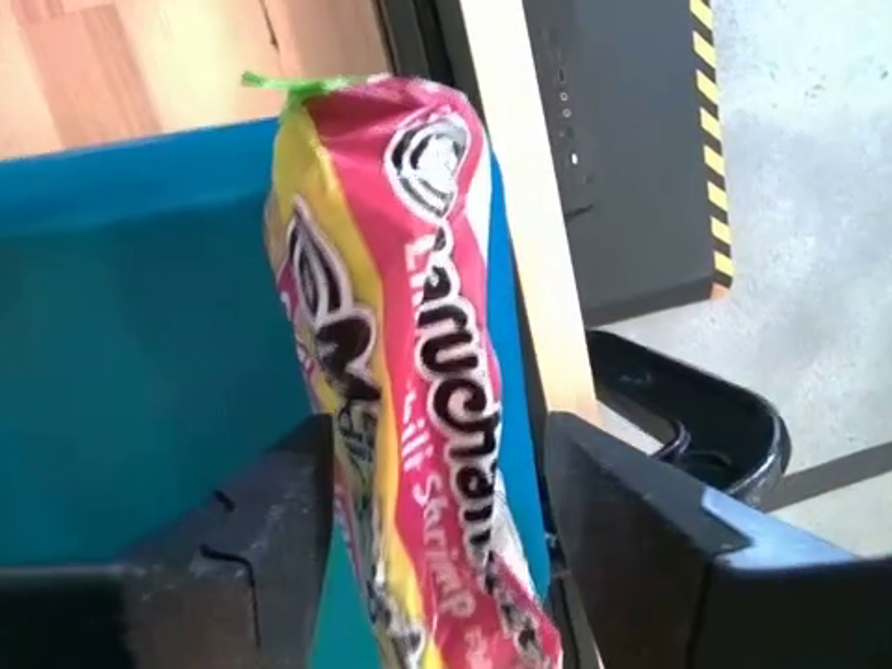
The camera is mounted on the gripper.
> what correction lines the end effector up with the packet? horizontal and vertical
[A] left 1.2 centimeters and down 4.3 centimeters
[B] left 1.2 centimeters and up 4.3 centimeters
[B]
